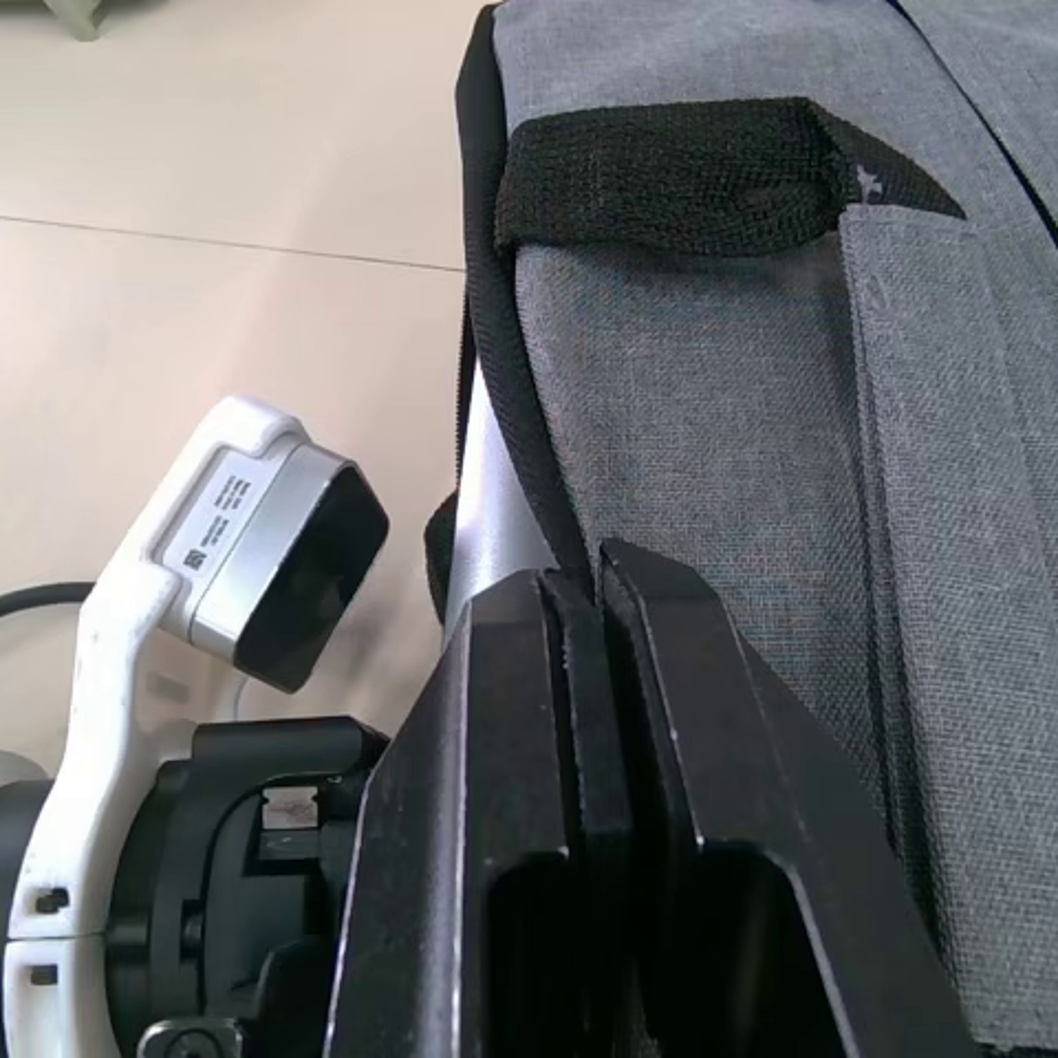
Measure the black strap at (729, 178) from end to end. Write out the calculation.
Physical span ~ 6.0 cm
Opposite edges: (500, 191), (921, 168)
Span in the image = sqrt((921 - 500)**2 + (191 - 168)**2) = 422 px
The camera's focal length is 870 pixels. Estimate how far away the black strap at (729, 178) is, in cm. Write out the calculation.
Depth = focal length * physical span / span in the image = 870 * 6.0 / 422 = 12.4 cm
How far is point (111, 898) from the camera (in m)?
0.12
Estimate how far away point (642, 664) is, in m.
0.07
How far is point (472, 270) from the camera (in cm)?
12.5
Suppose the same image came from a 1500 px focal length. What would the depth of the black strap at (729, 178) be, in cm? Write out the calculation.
Depth = focal length * physical span / span in the image = 1500 * 6.0 / 422 = 21.3 cm
